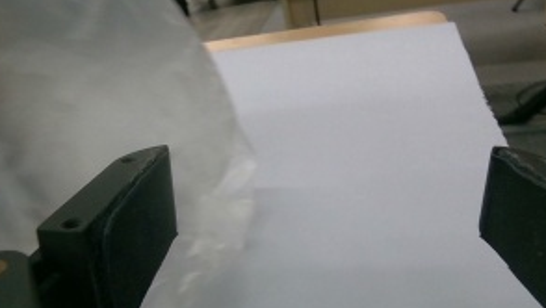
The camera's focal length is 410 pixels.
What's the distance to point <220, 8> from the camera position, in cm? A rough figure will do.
Roughly 341 cm.

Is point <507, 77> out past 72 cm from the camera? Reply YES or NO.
YES.

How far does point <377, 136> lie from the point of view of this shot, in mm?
Roughly 266 mm.

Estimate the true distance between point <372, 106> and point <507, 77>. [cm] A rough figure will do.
Roughly 160 cm.

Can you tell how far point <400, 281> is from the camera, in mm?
Roughly 175 mm.

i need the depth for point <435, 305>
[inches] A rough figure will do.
Roughly 6 in.

